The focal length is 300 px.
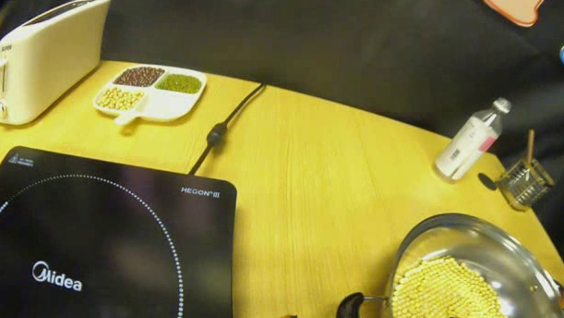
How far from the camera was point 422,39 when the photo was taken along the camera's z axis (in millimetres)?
436

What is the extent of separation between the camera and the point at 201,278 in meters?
0.195

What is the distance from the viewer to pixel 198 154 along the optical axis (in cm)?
35.6

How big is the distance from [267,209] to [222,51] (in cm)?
33.7

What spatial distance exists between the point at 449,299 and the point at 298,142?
1.023 ft

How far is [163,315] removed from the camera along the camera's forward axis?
0.537ft

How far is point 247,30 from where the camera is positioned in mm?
460

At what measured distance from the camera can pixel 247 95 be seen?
482 mm

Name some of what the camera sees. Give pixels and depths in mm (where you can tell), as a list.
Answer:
- pot (473, 304): 247 mm
- induction cooktop (99, 259)
- table (311, 165): 402 mm

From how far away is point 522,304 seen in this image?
0.230 m

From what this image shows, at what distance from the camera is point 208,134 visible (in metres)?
0.356

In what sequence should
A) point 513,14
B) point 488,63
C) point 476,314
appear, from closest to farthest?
point 476,314
point 513,14
point 488,63

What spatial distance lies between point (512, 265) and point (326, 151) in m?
0.319

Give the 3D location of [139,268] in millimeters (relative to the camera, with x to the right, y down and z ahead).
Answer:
(-111, 82, 186)

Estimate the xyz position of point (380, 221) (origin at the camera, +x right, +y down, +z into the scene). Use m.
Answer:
(0.123, 0.089, 0.349)

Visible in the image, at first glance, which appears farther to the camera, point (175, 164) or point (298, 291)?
point (175, 164)

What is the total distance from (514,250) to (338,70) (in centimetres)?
43.5

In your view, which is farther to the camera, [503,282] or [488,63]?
[488,63]
